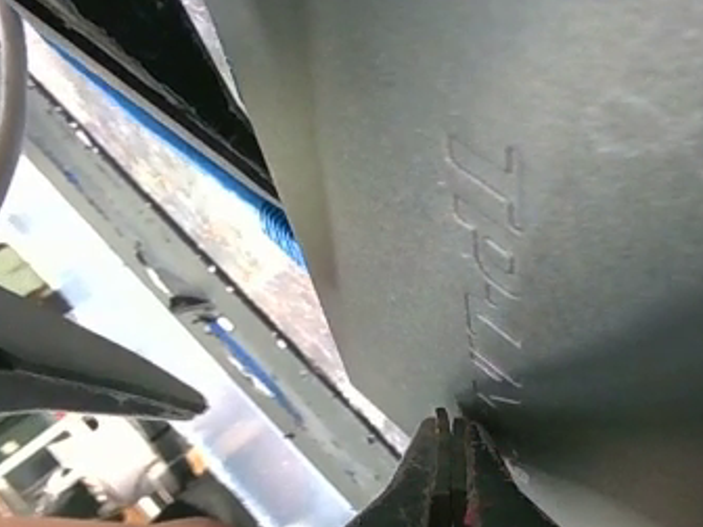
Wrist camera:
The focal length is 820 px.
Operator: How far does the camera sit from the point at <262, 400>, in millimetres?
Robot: 414 millimetres
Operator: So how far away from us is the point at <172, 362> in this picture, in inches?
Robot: 23.1 inches
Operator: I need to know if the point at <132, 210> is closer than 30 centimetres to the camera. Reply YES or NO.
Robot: NO
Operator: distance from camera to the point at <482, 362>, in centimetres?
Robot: 12.2 centimetres
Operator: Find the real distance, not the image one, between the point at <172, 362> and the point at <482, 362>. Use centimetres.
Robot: 49.0 centimetres
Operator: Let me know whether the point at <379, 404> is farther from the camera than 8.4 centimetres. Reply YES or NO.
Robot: YES
